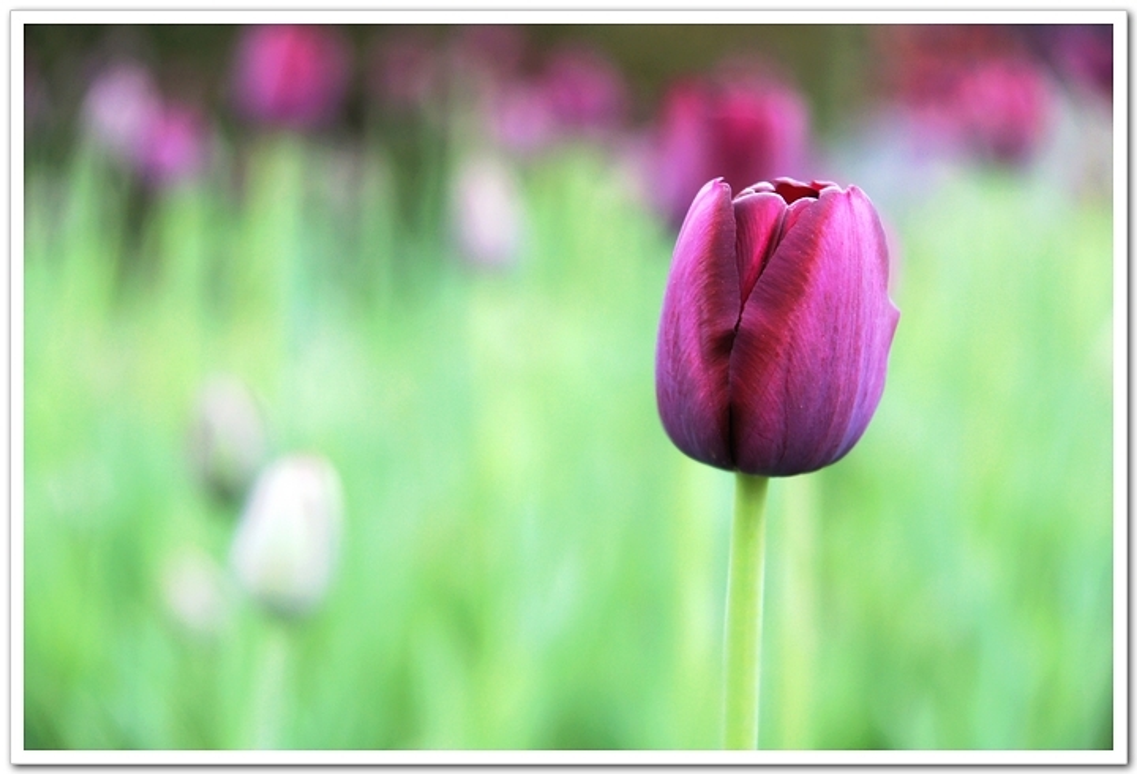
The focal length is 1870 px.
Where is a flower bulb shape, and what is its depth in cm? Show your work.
Location: (776, 326)
Opposite edges: (747, 471), (801, 184)
Apparent size = sqrt((801 - 747)^2 + (471 - 184)^2) = 292 px
True size ≈ 6.2 cm
Depth = focal length * true size / apparent size = 1870 * 6.2 / 292 = 39.7 cm
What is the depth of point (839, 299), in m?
0.396
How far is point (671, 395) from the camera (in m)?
0.402
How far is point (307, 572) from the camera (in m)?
0.509
